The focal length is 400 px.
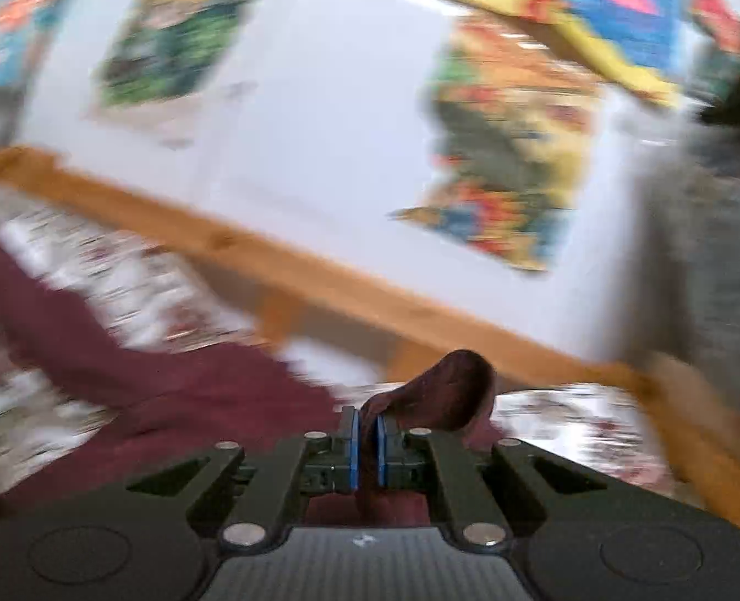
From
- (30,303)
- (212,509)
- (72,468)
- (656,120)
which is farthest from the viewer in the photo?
(656,120)

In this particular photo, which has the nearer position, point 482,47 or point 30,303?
point 30,303

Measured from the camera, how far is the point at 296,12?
0.501m

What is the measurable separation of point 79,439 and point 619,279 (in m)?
0.702

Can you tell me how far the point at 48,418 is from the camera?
25.5cm

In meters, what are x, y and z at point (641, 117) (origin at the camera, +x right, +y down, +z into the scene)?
(0.433, -0.298, 0.497)

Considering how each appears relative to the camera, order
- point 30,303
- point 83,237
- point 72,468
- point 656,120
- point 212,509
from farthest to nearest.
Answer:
point 656,120, point 83,237, point 30,303, point 72,468, point 212,509

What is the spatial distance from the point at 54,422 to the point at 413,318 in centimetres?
40.4

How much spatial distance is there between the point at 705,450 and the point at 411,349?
384mm

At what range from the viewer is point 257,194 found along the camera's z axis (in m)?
0.542

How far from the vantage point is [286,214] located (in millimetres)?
546

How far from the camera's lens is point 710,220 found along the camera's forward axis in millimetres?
328

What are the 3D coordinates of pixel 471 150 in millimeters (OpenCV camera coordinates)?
(140, -208, 529)

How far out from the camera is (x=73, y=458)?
0.730 ft

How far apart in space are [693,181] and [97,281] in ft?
2.370

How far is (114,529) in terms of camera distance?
0.046 metres

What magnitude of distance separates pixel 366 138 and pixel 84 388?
456mm

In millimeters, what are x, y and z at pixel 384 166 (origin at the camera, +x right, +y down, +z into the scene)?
(20, -182, 536)

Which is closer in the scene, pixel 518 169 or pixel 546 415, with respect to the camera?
pixel 546 415

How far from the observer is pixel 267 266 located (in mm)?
492

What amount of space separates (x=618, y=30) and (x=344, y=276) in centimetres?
61.3

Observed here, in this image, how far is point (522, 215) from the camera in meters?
0.540

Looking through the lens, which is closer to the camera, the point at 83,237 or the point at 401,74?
the point at 83,237
